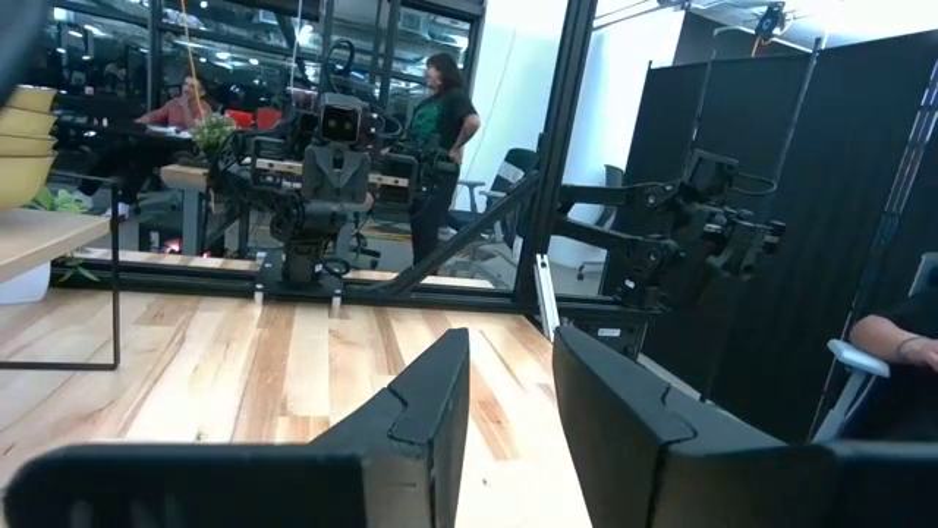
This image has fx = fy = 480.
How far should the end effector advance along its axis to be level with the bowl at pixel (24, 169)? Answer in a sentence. Along the gripper's pointing direction, the bowl at pixel (24, 169) lies ahead of the fingertips by 243 millimetres.
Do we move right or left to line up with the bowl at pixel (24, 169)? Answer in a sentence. The side of the gripper that the bowl at pixel (24, 169) is on is the left.
